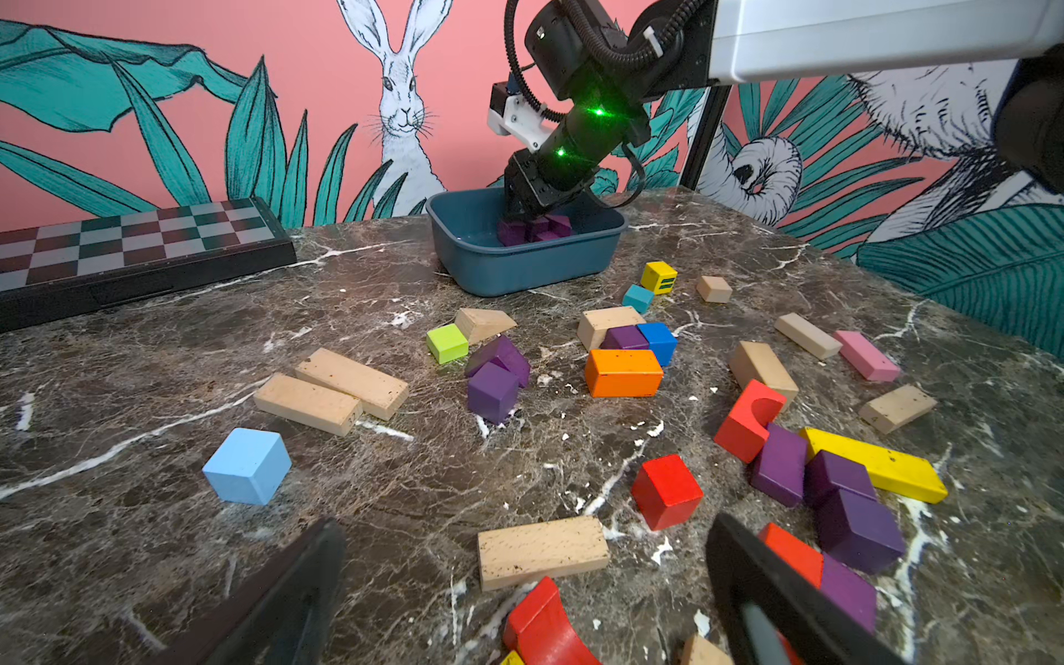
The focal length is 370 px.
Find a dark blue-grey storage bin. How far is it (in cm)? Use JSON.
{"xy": [489, 269], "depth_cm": 40.5}
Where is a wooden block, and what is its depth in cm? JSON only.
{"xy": [556, 548], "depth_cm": 21.4}
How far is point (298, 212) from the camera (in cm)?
53.8
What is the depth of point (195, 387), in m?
0.290
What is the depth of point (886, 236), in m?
0.620
